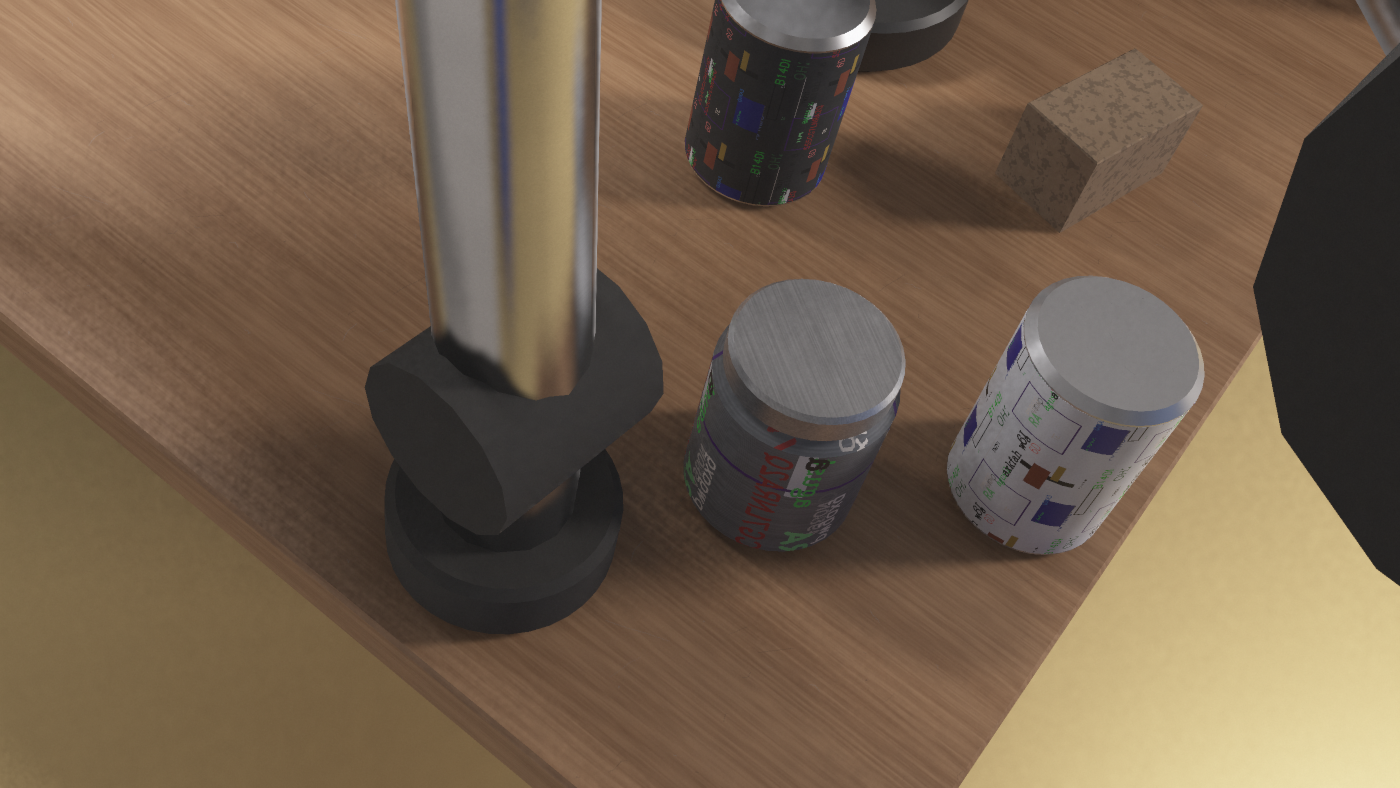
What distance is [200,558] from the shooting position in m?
1.536

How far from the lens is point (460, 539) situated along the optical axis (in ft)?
1.827

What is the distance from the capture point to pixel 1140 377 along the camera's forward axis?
561 millimetres

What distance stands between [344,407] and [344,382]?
0.013m

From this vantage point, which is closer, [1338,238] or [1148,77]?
[1338,238]

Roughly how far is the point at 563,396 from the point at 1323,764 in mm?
1410

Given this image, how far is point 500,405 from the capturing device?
474 millimetres

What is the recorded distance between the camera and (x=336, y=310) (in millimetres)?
652

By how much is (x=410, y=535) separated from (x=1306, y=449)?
45.4cm

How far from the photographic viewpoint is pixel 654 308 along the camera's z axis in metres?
0.683

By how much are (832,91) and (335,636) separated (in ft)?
3.365

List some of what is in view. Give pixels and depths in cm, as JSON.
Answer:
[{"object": "can", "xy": [774, 94], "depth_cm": 66.6}, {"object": "jar", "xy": [793, 413], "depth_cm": 53.8}]

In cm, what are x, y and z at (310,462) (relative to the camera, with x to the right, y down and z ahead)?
(-16.3, 2.9, 60.5)

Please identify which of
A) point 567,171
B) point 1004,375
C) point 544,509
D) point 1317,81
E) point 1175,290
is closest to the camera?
point 567,171

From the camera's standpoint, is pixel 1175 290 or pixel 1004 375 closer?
pixel 1004 375

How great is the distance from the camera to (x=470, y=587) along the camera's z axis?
1.795 feet

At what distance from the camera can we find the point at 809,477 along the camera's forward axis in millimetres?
563

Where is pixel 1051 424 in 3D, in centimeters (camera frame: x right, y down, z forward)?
(13.7, 1.2, 56.7)
